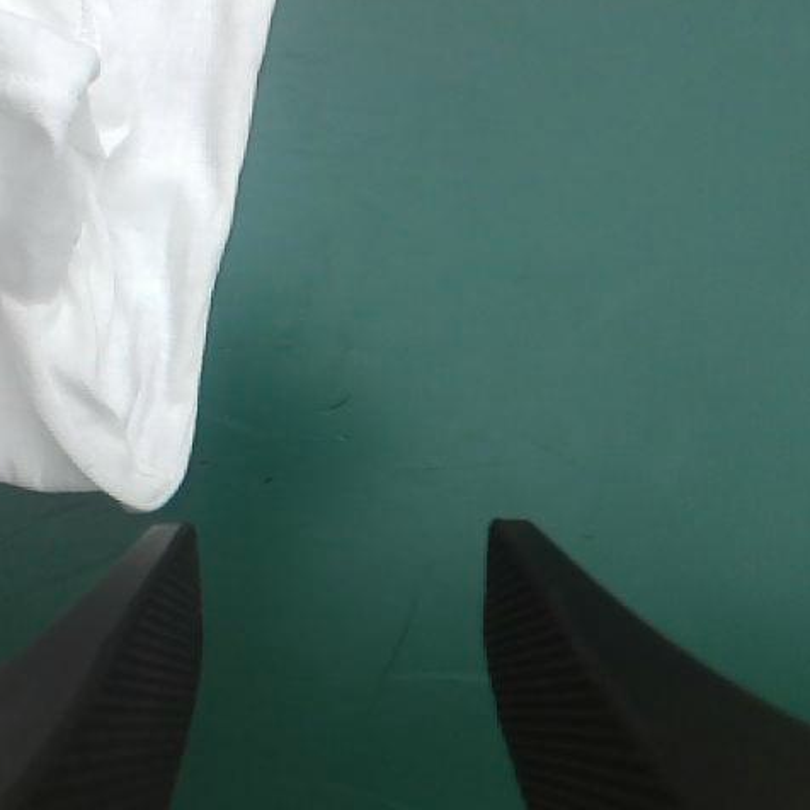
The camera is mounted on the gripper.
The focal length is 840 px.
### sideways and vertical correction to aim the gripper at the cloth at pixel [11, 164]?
Left by 8.4 centimeters / up by 4.4 centimeters

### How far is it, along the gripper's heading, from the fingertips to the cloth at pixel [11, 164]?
About 12.2 centimeters

